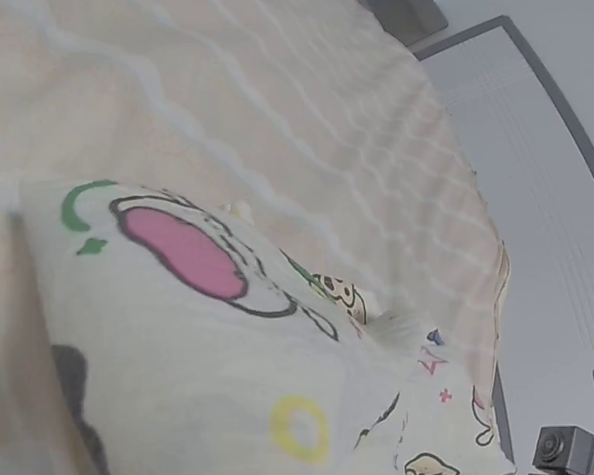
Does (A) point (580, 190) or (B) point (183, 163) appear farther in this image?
(A) point (580, 190)

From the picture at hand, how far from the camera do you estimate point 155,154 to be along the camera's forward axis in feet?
0.519

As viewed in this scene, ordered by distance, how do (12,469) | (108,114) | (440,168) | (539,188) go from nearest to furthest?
1. (12,469)
2. (108,114)
3. (440,168)
4. (539,188)

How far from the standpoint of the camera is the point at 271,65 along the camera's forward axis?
327mm

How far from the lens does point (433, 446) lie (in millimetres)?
171

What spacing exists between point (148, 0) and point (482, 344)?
2.187 ft

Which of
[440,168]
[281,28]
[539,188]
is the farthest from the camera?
[539,188]

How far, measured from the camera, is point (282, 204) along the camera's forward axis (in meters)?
0.241

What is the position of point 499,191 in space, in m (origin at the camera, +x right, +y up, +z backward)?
(0.564, 0.146, -1.107)

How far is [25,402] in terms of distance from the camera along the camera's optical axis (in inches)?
2.95

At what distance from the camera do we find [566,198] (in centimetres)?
99.6

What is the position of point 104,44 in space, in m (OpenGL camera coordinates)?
(-0.078, 0.086, -0.158)

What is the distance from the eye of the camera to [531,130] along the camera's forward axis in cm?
112.7

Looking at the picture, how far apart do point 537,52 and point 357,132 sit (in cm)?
114.1

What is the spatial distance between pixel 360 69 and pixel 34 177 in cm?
68.6

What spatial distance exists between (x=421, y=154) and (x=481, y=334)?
0.326 m

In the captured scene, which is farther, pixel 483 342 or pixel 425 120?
pixel 425 120

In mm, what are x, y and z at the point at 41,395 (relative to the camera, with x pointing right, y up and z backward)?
(-62, -36, -80)

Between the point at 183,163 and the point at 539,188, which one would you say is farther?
the point at 539,188

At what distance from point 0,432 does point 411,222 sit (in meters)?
0.538

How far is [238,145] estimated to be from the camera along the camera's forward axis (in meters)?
0.223

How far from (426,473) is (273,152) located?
0.672 ft

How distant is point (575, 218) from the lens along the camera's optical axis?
96.3cm
